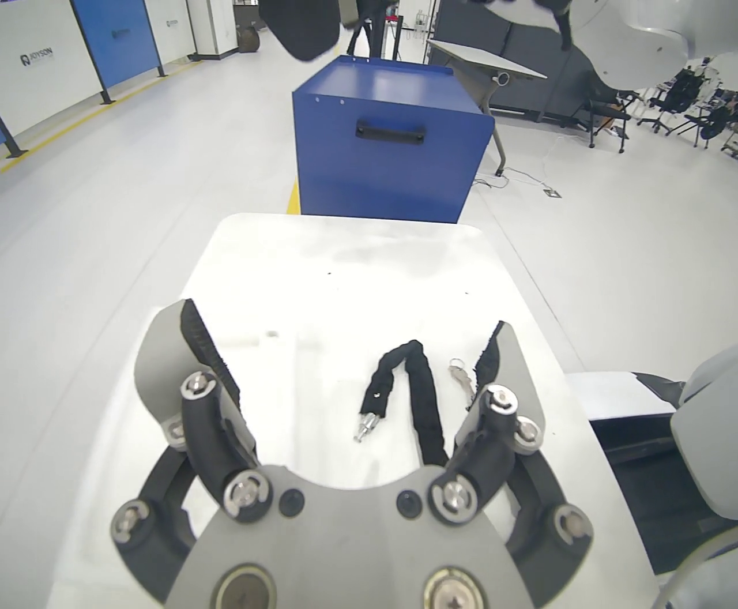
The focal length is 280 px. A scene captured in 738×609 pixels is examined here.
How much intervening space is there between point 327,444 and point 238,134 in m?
2.933

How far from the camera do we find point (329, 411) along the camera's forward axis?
0.340 metres

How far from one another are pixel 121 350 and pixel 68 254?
0.796m

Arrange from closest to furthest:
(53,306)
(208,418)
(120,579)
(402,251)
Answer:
1. (208,418)
2. (120,579)
3. (402,251)
4. (53,306)

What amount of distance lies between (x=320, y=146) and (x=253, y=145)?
216.5 centimetres

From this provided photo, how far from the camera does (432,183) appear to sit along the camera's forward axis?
61.8 centimetres

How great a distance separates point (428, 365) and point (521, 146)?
3516 mm

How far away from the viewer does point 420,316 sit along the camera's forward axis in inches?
17.89

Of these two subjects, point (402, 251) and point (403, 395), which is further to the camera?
point (402, 251)

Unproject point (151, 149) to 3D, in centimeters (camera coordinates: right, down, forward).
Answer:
(-166.2, -132.4, 217.2)

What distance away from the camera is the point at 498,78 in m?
1.793

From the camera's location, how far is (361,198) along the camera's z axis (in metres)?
0.656

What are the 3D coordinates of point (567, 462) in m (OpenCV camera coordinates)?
(0.259, 0.184, 0.316)

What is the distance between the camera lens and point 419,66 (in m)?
0.916

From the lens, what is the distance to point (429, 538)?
2.00 inches

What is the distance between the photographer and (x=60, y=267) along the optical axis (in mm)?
1264

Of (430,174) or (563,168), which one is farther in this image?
(563,168)

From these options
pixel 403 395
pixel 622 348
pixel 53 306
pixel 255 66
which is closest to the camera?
pixel 403 395

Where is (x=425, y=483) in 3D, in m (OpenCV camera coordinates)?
(0.016, 0.039, 0.060)

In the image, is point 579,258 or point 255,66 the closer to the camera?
point 579,258

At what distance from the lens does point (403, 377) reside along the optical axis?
1.242 feet

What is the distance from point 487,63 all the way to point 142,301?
253.3 centimetres

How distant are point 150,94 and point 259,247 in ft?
14.383
